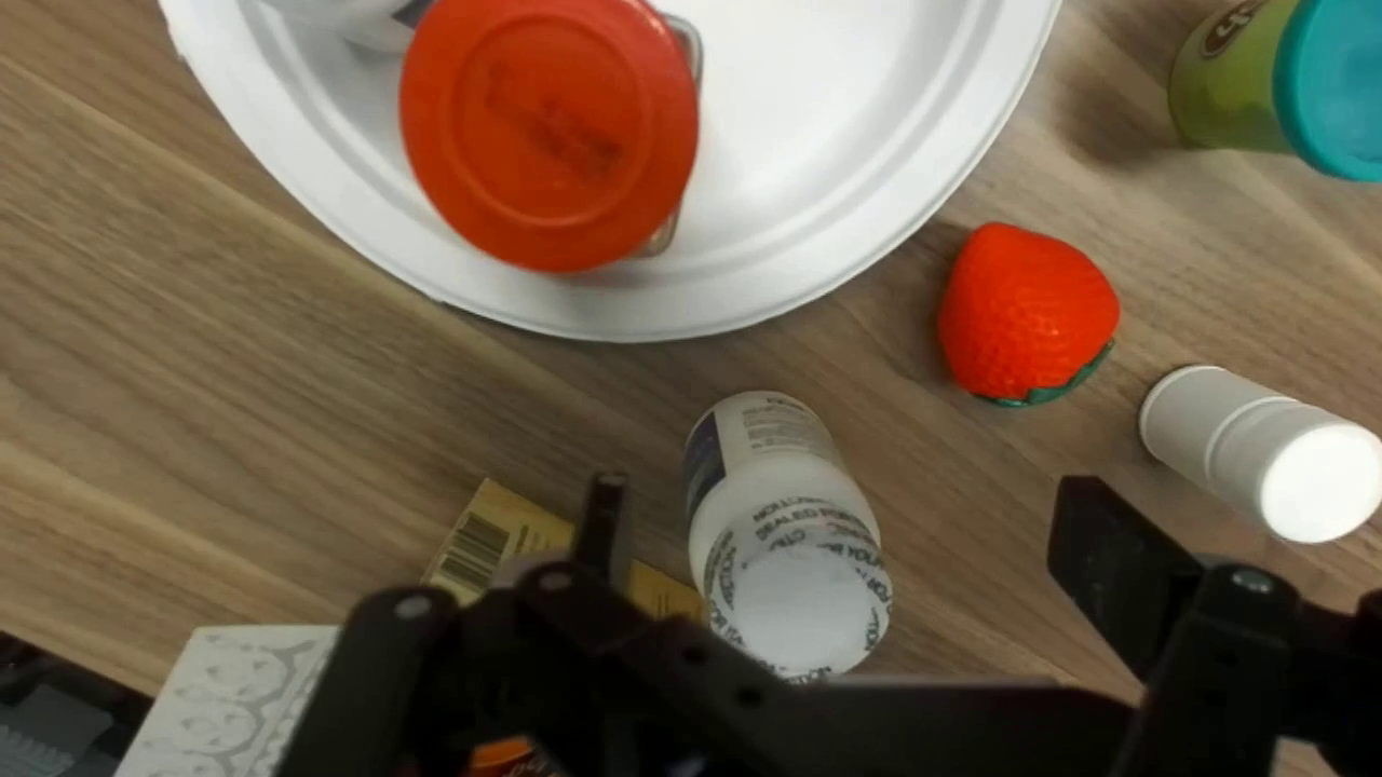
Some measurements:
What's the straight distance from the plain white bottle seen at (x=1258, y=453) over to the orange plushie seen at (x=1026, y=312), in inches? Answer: 2.7
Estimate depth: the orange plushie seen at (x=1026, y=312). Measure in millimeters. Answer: 195
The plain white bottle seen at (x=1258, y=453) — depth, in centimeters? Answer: 19.9
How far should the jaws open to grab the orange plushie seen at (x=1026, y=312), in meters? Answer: 0.044
